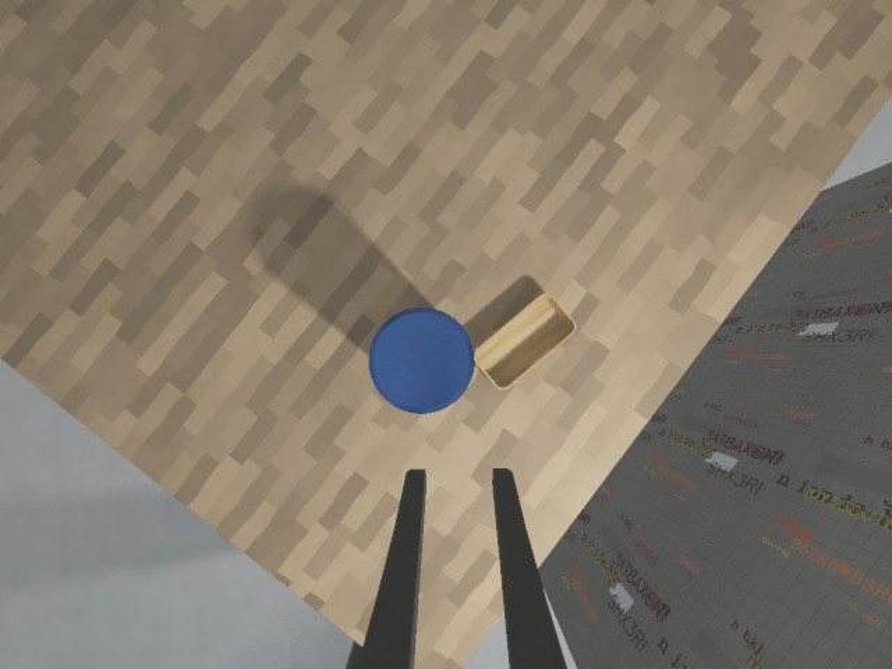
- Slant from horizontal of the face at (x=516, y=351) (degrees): 0
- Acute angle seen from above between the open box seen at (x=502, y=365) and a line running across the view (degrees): 40
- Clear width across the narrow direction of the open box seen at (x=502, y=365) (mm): 44
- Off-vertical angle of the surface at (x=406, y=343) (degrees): 90
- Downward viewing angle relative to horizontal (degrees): 88
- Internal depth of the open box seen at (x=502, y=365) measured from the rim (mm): 19
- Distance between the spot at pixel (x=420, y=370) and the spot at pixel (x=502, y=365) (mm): 131
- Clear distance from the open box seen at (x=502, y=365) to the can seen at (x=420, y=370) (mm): 6
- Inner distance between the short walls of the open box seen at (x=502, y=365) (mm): 92
